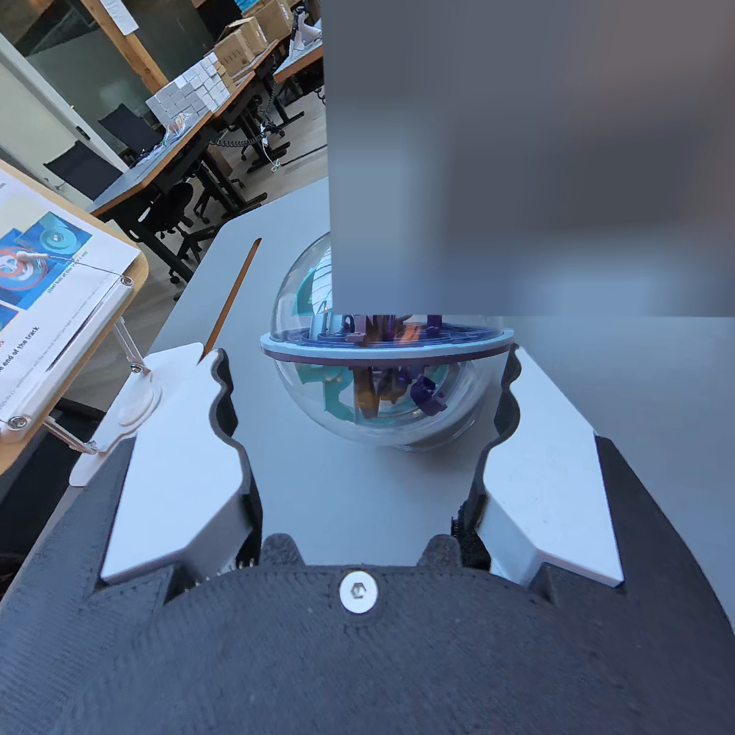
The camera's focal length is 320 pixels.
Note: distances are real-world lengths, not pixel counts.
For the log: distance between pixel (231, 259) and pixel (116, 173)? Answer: approximately 287.0 cm
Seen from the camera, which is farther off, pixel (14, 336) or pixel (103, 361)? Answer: pixel (103, 361)
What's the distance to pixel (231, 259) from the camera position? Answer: approximately 66.7 cm
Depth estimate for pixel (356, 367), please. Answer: approximately 15.7 cm
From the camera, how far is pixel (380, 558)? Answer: approximately 23.6 cm
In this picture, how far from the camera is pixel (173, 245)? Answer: approximately 324.8 cm
